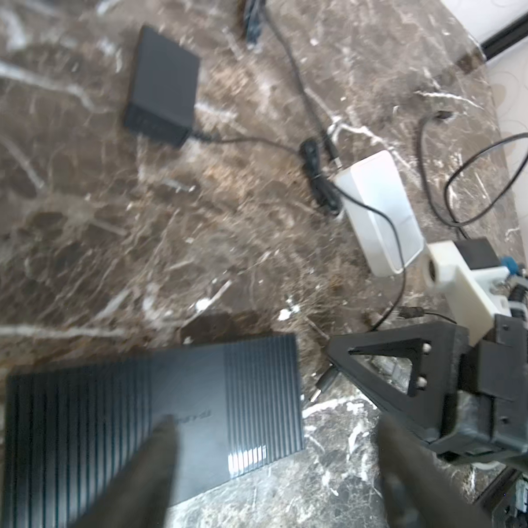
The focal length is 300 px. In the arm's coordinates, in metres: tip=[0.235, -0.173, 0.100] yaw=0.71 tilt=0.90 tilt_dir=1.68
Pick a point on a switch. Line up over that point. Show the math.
Switch: at (112, 410)
Going straight down, the gripper lands at: (193, 400)
Offset right in the image ~ -0.035 m
Offset up in the image ~ 0.000 m
Image right, in the arm's axes = (cos(yaw), sin(yaw)) = (cos(0.71), sin(0.71)) = (0.758, 0.652)
Image up, in the arm's axes = (-sin(yaw), cos(yaw)) = (-0.652, 0.758)
Move = offset right * image right + offset up * image up = -0.035 * (0.758, 0.652) + 0.000 * (-0.652, 0.758) = (-0.027, -0.023) m
New position = tip + move = (0.235, -0.173) + (-0.027, -0.023) = (0.208, -0.196) m
Distance to move = sqrt((-0.027)**2 + (-0.023)**2) = 0.035 m
Lined up to begin with (within 0.02 m)? 0.035 >= 0.02, so no
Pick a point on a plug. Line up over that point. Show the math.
Plug: at (323, 388)
Going straight down, the gripper lands at: (193, 400)
Offset right in the image ~ 0.115 m
Offset up in the image ~ -0.008 m, after correcting for the viewing angle (in raw pixels, the point is above the landing spot)
Image right, in the arm's axes = (cos(yaw), sin(yaw)) = (cos(0.71), sin(0.71)) = (0.758, 0.652)
Image up, in the arm's axes = (-sin(yaw), cos(yaw)) = (-0.652, 0.758)
Move = offset right * image right + offset up * image up = 0.115 * (0.758, 0.652) + (-0.008) * (-0.652, 0.758) = (0.092, 0.069) m
New position = tip + move = (0.235, -0.173) + (0.092, 0.069) = (0.327, -0.104) m
Distance to move = sqrt(0.092**2 + 0.069**2) = 0.115 m
Lined up to begin with (within 0.02 m)? 0.115 >= 0.02, so no
